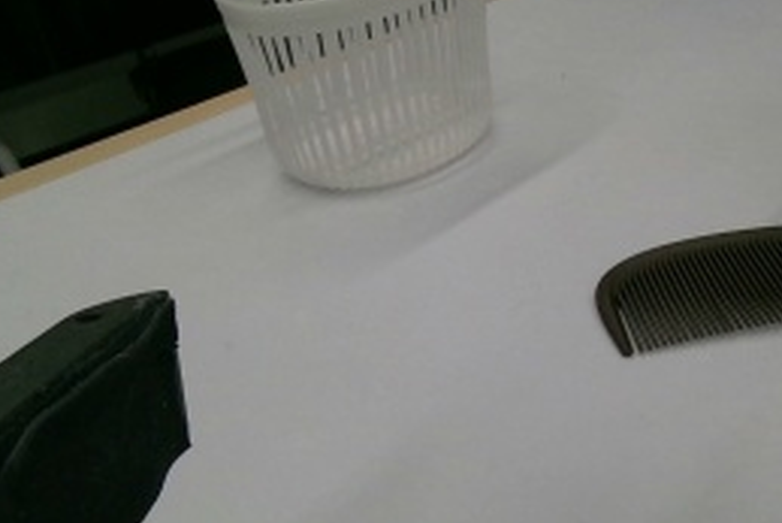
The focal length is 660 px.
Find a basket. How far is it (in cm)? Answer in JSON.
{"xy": [363, 68], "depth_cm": 30.0}
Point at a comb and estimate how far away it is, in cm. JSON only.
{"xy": [753, 276], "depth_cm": 24.2}
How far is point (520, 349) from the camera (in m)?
0.233
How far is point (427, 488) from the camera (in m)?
0.190
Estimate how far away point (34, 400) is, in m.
0.064
